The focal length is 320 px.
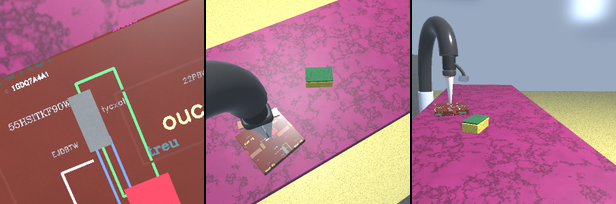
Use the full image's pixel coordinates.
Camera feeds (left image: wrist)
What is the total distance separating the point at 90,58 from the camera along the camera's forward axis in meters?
0.116

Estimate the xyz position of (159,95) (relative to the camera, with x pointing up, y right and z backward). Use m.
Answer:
(0.002, 0.021, -0.116)

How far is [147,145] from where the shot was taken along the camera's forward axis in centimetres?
11.8

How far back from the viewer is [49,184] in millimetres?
121

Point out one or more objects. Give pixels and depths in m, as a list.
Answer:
- box (110, 168): 0.119 m

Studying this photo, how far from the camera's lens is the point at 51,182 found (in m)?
0.121

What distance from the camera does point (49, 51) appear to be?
0.139 meters

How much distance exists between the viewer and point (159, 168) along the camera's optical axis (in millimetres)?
118

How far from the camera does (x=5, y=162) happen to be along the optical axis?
0.121 metres

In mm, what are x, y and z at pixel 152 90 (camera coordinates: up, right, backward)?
(4, 18, -116)

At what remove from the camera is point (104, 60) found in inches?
4.56
